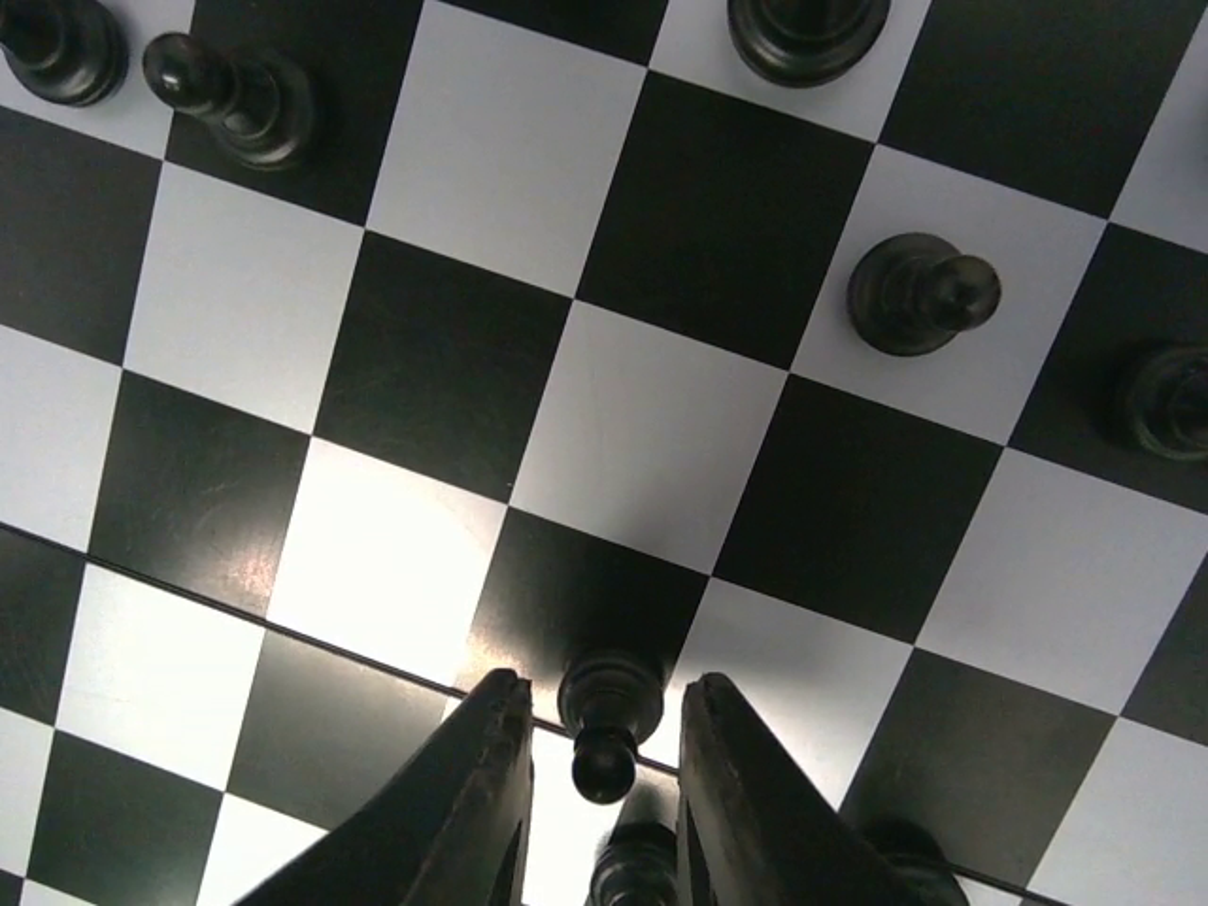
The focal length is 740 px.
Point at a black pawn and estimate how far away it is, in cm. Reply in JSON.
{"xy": [916, 293], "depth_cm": 8.6}
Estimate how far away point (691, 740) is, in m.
0.087
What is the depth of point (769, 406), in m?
0.103
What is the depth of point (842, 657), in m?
0.109
